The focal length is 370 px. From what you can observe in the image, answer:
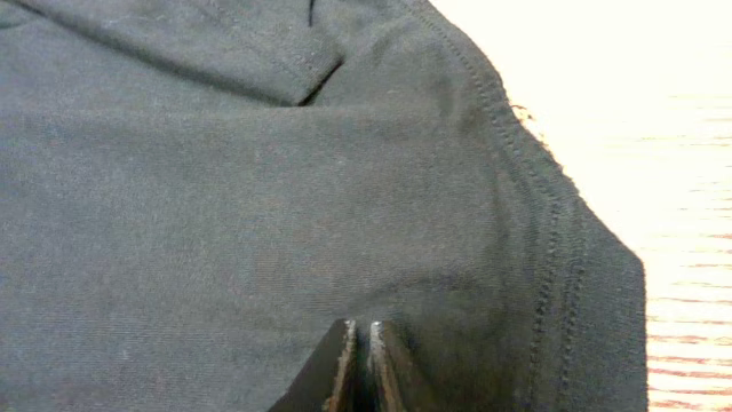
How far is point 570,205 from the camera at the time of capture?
10.8 centimetres

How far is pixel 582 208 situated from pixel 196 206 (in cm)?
12.3

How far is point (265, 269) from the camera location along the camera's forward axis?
0.114 meters

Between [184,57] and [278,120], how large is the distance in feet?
0.189

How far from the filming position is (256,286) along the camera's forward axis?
112 mm

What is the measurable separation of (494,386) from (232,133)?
11.6 cm

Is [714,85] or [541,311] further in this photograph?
[714,85]

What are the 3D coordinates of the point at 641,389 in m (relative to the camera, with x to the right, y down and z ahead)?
(0.066, 0.044, 0.087)

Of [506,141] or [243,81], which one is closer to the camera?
[506,141]

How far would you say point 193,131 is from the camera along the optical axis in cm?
13.7

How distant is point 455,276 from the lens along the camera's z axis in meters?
0.103

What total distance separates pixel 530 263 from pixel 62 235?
15.5 centimetres

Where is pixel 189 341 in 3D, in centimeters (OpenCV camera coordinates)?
(-5.0, 4.0, 10.7)

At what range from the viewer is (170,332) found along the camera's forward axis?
10.9cm

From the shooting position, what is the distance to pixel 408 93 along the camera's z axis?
0.132 metres

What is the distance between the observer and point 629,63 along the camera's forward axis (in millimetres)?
133

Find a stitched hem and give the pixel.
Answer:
(555, 231)

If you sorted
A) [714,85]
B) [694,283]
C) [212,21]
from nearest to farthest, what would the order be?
[694,283] < [714,85] < [212,21]
